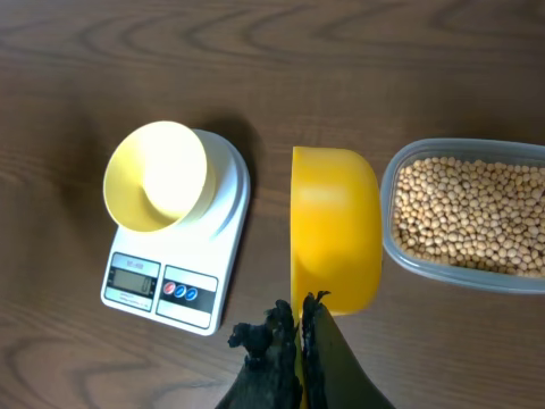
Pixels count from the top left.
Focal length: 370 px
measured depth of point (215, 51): 0.50 m
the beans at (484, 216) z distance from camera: 0.30 m
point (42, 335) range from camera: 0.46 m
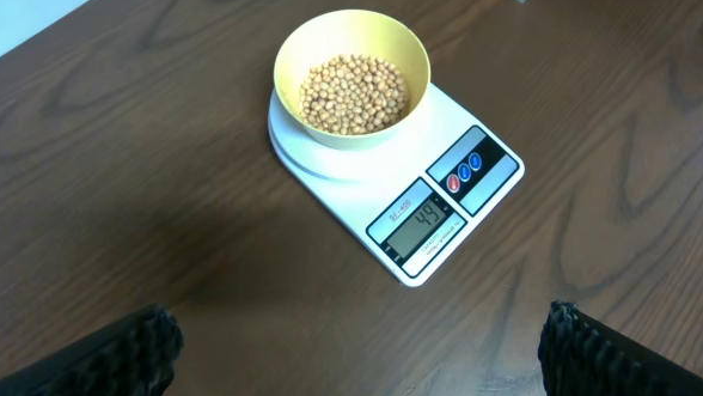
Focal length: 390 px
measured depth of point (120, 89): 0.40 m
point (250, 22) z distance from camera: 0.42 m
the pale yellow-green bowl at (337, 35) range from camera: 0.33 m
